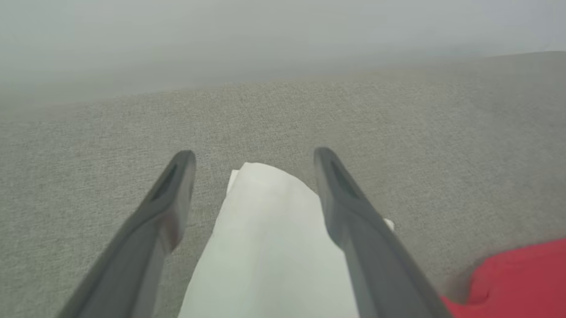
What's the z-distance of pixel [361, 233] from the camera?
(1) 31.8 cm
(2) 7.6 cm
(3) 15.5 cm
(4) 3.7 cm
2
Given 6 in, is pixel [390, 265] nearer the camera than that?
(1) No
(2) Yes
2
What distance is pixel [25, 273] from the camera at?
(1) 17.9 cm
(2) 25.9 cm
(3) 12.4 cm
1
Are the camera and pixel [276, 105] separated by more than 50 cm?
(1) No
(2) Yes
1
